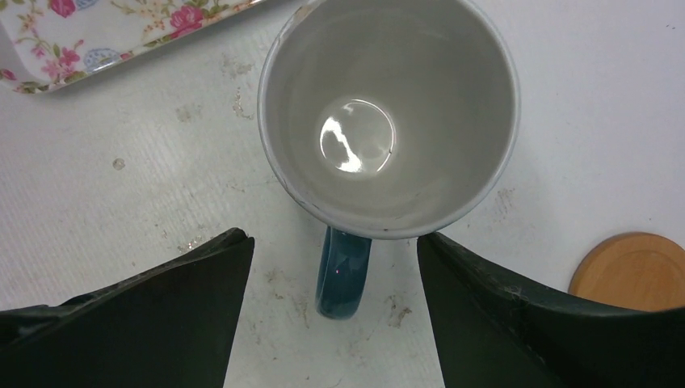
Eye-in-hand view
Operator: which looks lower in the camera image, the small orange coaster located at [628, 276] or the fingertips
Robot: The small orange coaster located at [628, 276] is lower in the camera image.
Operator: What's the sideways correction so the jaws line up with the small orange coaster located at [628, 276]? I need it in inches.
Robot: The horizontal offset in the image from the tool tip to the small orange coaster is 7.4 inches right.
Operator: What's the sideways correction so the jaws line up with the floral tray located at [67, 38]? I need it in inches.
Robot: The horizontal offset in the image from the tool tip to the floral tray is 5.8 inches left.
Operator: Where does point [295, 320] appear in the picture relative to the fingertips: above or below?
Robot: Point [295, 320] appears below the fingertips in the picture.
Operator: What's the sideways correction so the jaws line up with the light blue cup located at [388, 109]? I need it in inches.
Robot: The horizontal offset in the image from the tool tip to the light blue cup is 1.2 inches right.
